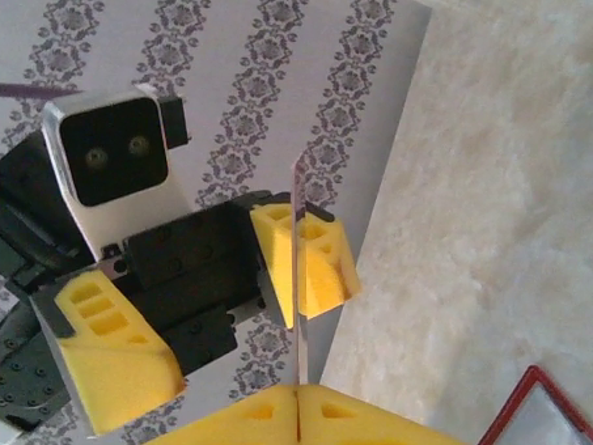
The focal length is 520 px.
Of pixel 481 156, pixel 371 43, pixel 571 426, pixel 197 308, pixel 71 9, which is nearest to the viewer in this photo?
pixel 197 308

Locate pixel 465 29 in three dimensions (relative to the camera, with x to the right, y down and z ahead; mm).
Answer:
(204, -234, 619)

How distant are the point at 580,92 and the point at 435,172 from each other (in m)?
0.208

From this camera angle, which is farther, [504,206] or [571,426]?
[504,206]

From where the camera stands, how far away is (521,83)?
472 mm

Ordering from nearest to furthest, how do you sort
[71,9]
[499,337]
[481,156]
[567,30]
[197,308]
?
1. [197,308]
2. [499,337]
3. [567,30]
4. [481,156]
5. [71,9]

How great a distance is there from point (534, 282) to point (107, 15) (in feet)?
2.118

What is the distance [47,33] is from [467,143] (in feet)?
1.878

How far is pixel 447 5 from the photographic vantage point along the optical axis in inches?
27.50

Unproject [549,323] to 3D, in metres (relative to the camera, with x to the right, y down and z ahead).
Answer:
(0.174, 0.070, 0.354)

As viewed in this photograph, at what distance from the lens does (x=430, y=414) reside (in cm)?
45.6

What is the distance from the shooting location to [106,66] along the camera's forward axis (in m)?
0.716

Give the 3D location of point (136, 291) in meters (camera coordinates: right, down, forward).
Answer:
(-0.070, 0.030, 0.224)

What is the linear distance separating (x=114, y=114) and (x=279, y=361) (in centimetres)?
63.8

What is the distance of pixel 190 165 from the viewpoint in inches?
29.44

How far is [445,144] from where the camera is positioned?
58.1 cm

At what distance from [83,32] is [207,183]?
0.888 feet

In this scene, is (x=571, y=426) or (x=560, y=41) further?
(x=560, y=41)

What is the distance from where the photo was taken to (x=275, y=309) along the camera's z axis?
9.49 inches

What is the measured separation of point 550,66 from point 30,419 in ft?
1.552

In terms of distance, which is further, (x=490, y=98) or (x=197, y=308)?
(x=490, y=98)

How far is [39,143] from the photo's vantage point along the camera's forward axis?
268 mm

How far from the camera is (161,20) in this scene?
73.0 centimetres
